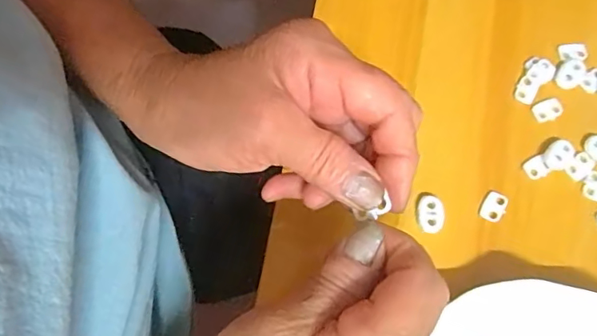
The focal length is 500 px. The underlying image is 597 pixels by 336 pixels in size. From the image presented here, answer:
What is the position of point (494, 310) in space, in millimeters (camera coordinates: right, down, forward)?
(107, 78, 286)

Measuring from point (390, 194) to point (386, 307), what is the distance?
5.4 cm

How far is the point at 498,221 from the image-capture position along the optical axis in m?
0.317

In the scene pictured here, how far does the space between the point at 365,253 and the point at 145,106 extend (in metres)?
0.116

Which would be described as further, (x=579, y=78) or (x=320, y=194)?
(x=579, y=78)

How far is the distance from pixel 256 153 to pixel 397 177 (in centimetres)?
6.3

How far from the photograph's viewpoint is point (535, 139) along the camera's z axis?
0.336 meters

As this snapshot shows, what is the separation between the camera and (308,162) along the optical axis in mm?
213

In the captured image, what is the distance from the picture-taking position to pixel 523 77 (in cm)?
34.7

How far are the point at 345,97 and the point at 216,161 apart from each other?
0.061 m

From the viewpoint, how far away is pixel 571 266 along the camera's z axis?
0.317m

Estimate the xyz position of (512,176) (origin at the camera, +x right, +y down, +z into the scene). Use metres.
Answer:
(0.132, 0.006, 0.328)

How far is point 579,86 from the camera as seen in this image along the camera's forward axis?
13.76 inches

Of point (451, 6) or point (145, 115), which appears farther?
point (451, 6)

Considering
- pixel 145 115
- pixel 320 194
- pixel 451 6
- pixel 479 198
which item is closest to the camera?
pixel 145 115

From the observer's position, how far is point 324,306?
0.200 meters

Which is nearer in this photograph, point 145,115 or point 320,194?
point 145,115

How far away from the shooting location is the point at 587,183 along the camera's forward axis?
331 millimetres

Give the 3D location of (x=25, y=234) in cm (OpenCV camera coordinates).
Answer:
(-11.0, 2.7, 19.0)

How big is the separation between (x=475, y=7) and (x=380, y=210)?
214mm

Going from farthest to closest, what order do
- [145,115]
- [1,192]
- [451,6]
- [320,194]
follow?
[451,6] → [320,194] → [145,115] → [1,192]

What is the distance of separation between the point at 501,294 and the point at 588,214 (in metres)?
0.089

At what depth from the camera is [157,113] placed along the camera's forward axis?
0.214 m
